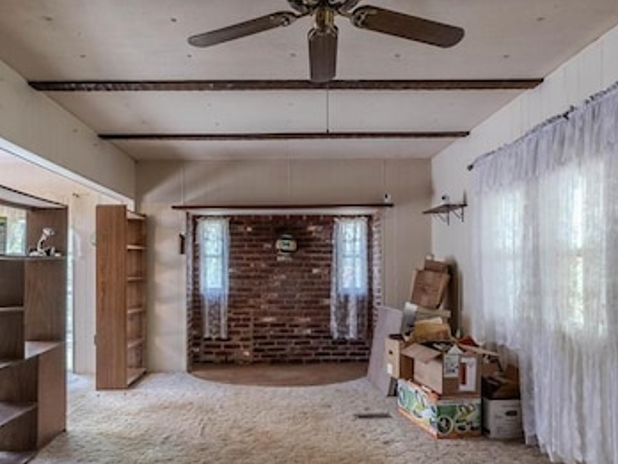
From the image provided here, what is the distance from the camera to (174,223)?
18.2ft

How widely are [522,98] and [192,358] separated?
4497 millimetres

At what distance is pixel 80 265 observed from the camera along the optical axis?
17.6 ft

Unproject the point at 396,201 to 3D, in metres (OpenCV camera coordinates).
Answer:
(1.01, -0.32, 5.70)

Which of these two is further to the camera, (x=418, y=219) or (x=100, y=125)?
(x=418, y=219)

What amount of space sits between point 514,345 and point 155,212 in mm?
4002

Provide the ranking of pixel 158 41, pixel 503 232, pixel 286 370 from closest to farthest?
pixel 158 41 < pixel 503 232 < pixel 286 370

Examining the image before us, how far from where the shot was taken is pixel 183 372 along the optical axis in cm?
534

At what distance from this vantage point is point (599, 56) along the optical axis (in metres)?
2.84

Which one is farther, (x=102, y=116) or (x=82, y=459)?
(x=102, y=116)

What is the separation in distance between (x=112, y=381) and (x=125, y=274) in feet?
3.51

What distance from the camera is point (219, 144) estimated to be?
4.93m

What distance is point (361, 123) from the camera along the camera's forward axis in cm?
439

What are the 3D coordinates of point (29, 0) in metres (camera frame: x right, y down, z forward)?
(-1.33, -1.08, 2.33)

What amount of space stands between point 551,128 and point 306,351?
4073 mm

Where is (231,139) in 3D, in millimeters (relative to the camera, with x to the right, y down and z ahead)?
(-760, -874, 4739)

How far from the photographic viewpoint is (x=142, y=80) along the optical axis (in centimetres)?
327

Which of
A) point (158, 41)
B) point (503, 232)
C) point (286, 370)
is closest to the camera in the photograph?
point (158, 41)

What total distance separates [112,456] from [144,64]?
2.47 metres

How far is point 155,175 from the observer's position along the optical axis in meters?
5.55

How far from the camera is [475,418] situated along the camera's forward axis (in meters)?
3.35

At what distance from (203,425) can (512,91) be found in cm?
337

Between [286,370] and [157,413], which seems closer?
[157,413]
